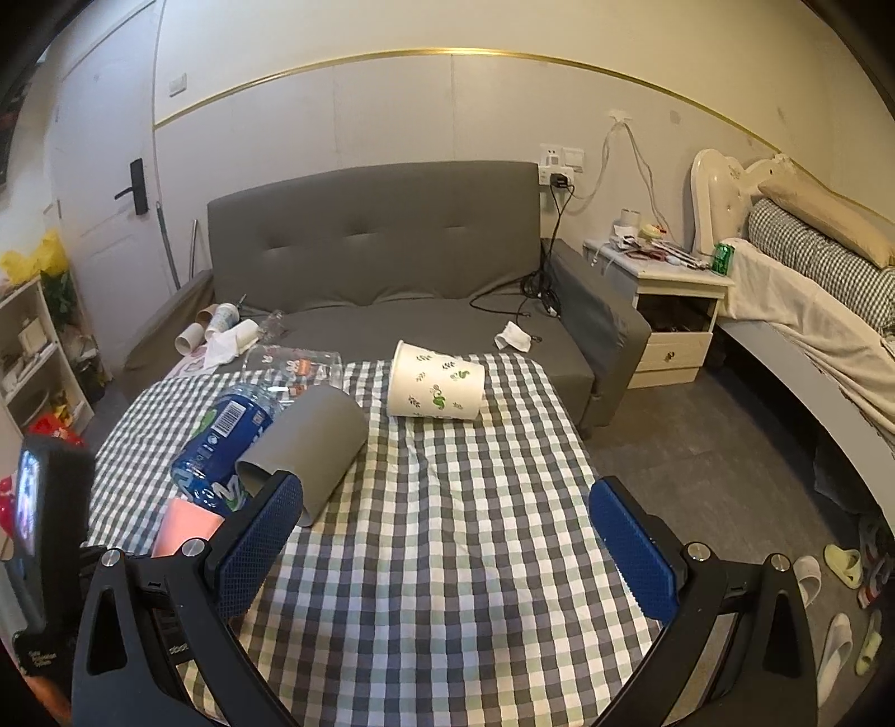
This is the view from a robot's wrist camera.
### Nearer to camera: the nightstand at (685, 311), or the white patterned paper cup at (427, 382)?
The white patterned paper cup, by the look of it.

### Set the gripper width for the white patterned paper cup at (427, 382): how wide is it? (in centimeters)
Just about 5.6 cm.

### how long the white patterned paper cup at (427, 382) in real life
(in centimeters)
Looks like 8.2 cm.

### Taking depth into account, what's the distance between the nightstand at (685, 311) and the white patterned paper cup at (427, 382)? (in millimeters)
Around 1337 mm, point to point.

